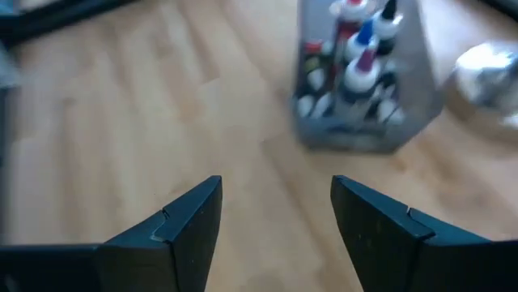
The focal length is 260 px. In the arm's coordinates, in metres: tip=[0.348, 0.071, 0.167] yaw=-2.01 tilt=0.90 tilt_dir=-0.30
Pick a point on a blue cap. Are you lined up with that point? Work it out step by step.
Blue cap: at (366, 32)
Going straight down, the gripper lands at: (299, 254)
Offset right in the picture ≈ 0.080 m
Offset up in the picture ≈ 0.176 m
Picture right, in the arm's axes = (cos(yaw), sin(yaw)) = (cos(-2.01), sin(-2.01)) = (-0.425, -0.905)
Picture up, in the arm's axes = (-sin(yaw), cos(yaw)) = (0.905, -0.425)
Move = offset right · picture right + offset up · picture up = 0.080 · (-0.425, -0.905) + 0.176 · (0.905, -0.425) = (0.125, -0.147) m
Goal = tip + move = (0.348, 0.071) + (0.125, -0.147) = (0.473, -0.076) m
Distance to move = √(0.125² + (-0.147)²) = 0.193 m
Lined up (within 0.02 m)? 0.193 ≥ 0.02, so no
